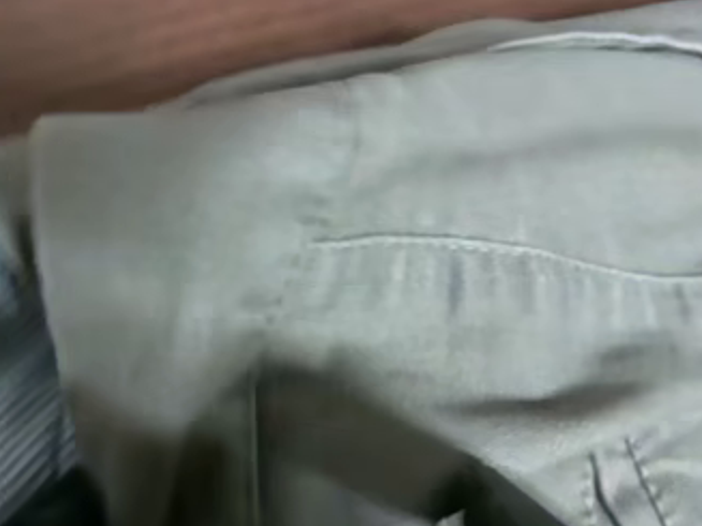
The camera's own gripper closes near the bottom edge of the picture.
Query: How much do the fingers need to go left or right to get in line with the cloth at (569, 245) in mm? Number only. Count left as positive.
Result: -66
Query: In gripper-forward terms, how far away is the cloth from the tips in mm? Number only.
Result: 75
